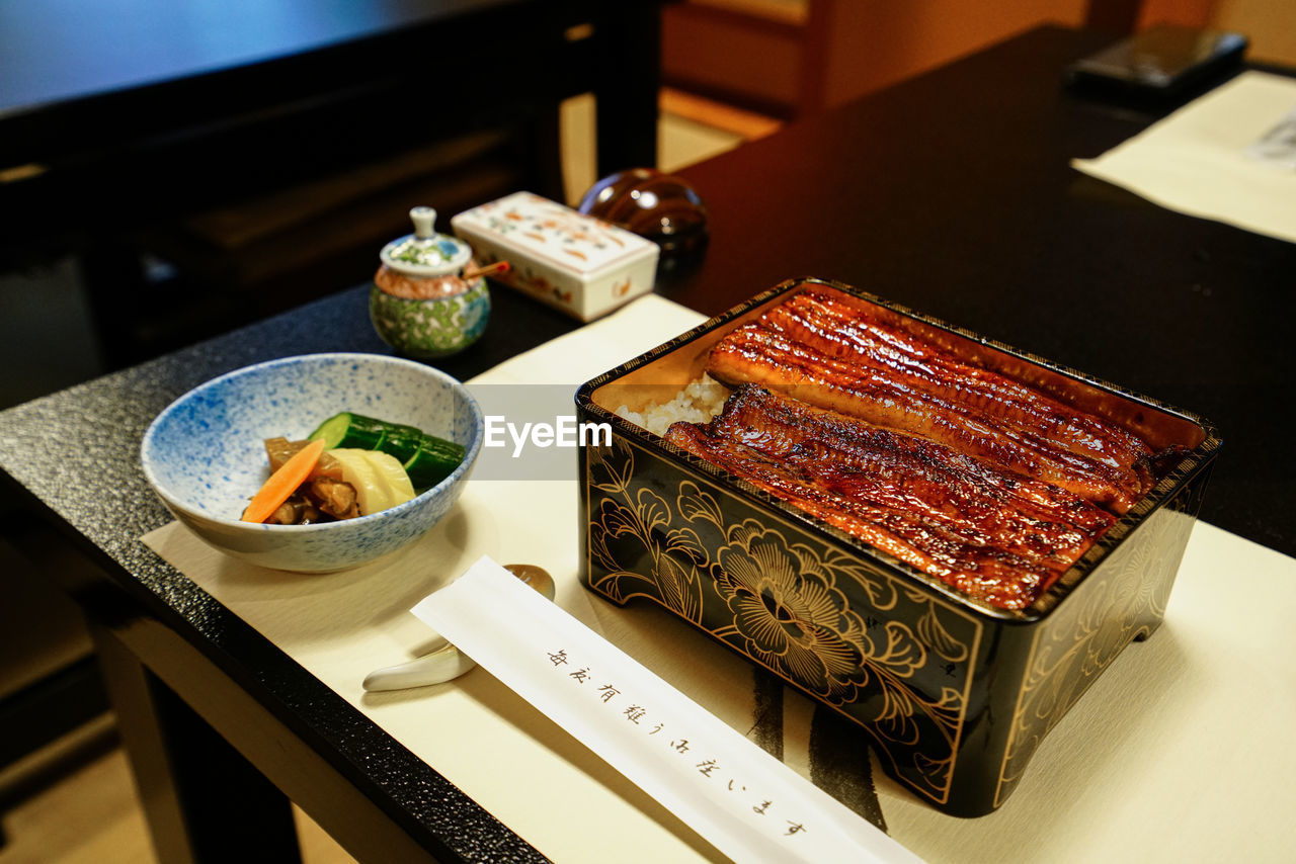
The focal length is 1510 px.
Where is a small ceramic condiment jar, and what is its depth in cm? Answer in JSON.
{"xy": [428, 293], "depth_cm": 64.5}
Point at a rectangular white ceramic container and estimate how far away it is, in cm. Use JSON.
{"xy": [559, 254], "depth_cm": 70.0}
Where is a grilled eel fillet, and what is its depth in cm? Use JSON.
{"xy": [903, 495], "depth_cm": 47.5}
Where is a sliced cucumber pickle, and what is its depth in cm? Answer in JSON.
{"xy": [394, 443], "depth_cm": 55.5}
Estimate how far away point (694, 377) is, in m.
0.541
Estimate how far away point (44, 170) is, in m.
0.844
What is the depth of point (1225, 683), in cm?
49.8
